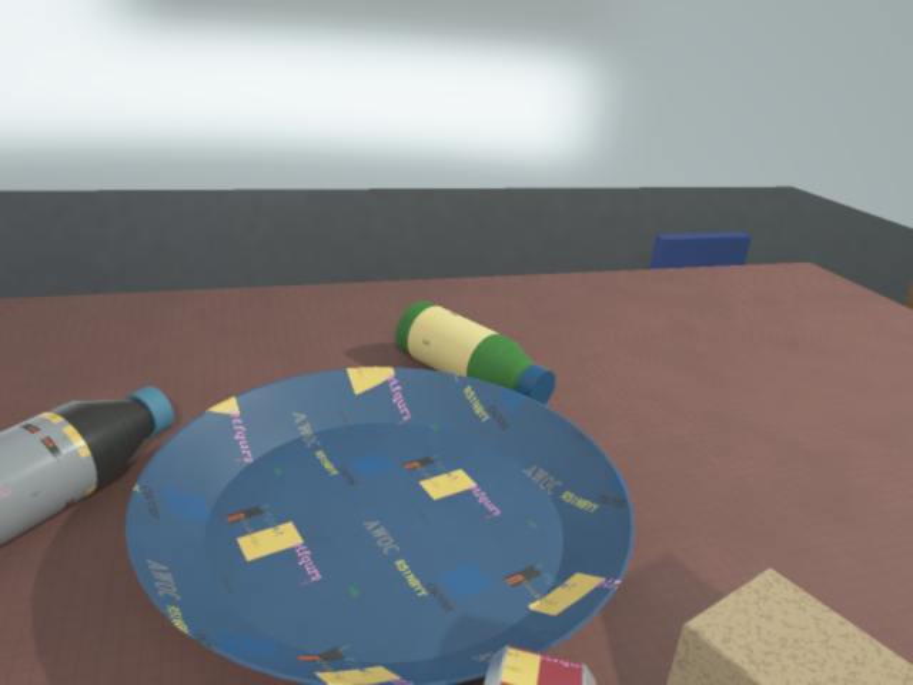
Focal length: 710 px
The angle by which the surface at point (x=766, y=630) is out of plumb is 90 degrees.
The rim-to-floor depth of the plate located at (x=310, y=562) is 1 inch.
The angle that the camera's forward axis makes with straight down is 65 degrees.
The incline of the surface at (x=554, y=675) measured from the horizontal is 19 degrees.
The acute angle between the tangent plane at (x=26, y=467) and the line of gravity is 43 degrees.
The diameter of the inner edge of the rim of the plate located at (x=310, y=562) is 10 inches.
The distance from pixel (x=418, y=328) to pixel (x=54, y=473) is 11 inches.
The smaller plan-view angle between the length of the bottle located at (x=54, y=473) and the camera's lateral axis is 61 degrees.
